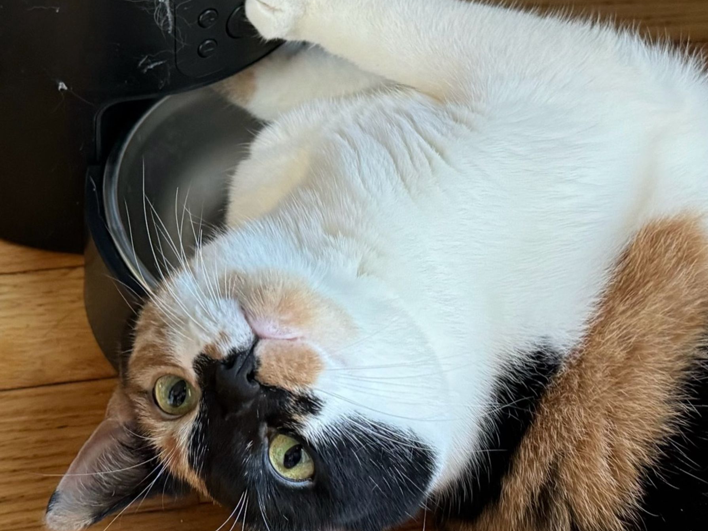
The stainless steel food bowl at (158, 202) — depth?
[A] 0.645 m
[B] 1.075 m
[A]
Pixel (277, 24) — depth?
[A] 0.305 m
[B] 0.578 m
[B]
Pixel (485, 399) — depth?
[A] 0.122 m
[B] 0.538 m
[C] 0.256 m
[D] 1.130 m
[B]
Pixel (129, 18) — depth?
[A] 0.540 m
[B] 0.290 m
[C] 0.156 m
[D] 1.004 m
[A]
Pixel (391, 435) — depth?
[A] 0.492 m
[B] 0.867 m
[A]
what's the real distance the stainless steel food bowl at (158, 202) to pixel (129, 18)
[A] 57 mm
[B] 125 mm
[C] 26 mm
[B]
